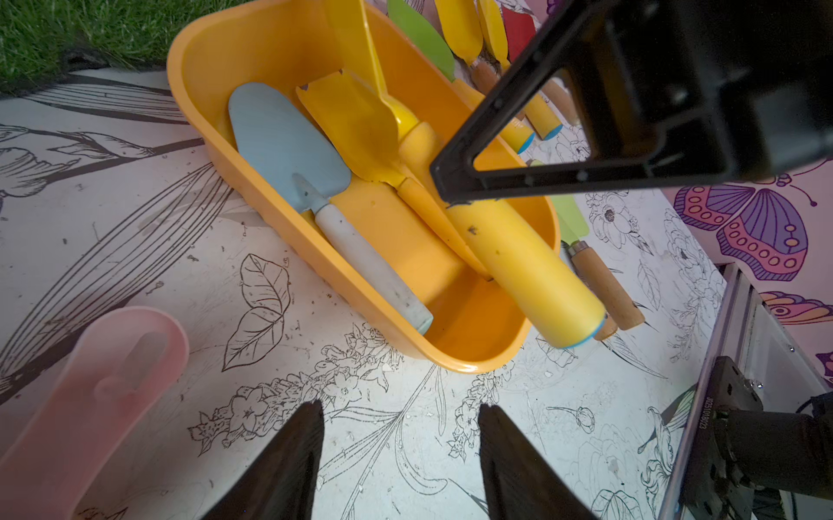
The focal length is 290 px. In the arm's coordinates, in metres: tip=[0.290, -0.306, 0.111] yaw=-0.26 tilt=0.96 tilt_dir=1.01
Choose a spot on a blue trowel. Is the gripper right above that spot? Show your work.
Blue trowel: pixel (287, 139)
Spot straight below the gripper: (337, 409)
Gap right in the picture ≈ -0.054 m
Gap up in the picture ≈ 0.153 m
Picture right, in the arm's axes = (cos(yaw), sin(yaw)) = (cos(-0.26), sin(-0.26)) = (0.966, -0.257)
Picture up, in the arm's axes = (-sin(yaw), cos(yaw)) = (0.257, 0.966)
Move = gap right · picture right + gap up · picture up = -0.054 · (0.966, -0.257) + 0.153 · (0.257, 0.966) = (-0.013, 0.162) m
New position = tip + move = (0.290, -0.306) + (-0.013, 0.162) = (0.277, -0.144) m
Length of the move = √((-0.013)² + 0.162²) = 0.163 m
Lined up (within 0.02 m)? 0.163 ≥ 0.02, so no
